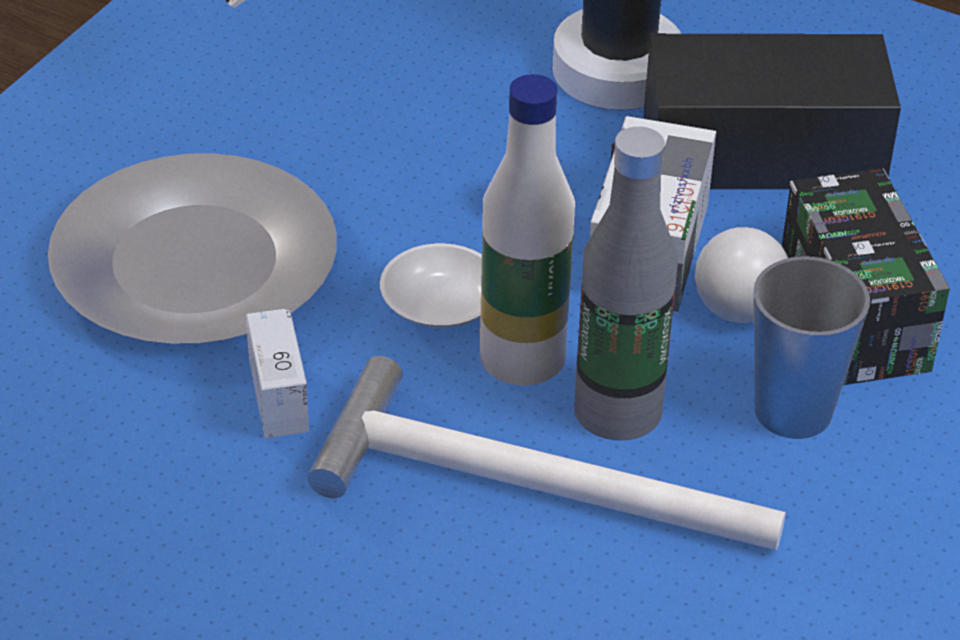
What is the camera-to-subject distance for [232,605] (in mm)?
1399

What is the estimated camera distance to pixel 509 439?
1.506 m

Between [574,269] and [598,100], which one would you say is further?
[598,100]

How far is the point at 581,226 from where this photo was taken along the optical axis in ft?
5.465

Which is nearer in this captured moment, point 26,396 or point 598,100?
point 26,396

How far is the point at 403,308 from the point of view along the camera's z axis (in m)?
1.589

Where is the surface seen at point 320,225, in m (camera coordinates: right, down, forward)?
(-0.116, -0.069, 1.638)

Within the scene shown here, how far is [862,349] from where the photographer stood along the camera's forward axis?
152.7 centimetres

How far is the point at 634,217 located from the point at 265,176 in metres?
0.386

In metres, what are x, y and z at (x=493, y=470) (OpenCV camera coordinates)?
(0.009, 0.097, 1.463)

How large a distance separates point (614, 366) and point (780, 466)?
0.134m

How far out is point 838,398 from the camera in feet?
4.951

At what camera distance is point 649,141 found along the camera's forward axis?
53.97 inches

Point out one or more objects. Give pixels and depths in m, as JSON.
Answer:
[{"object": "hammer", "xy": [519, 466], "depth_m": 1.458}]

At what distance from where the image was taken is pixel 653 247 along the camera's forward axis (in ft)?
4.611

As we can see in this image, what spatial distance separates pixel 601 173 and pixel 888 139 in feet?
0.706

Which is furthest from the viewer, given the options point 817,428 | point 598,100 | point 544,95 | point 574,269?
point 598,100

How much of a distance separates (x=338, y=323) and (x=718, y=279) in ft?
0.876
